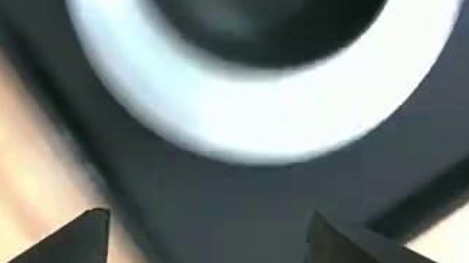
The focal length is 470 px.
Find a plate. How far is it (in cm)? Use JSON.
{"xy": [294, 114], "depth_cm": 32.7}
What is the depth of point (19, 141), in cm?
32.8
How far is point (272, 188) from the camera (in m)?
0.343
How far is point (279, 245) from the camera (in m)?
0.347
